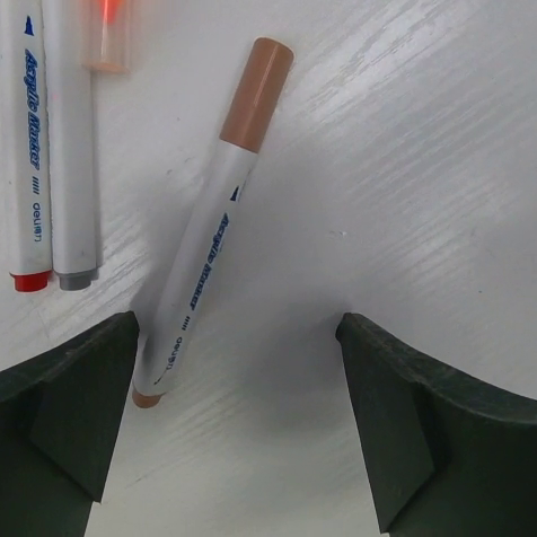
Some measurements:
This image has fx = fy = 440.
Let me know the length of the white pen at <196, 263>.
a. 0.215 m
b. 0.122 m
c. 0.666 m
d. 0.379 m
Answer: b.
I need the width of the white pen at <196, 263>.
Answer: 0.012 m.
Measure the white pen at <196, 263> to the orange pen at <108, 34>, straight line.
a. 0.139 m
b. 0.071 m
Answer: b.
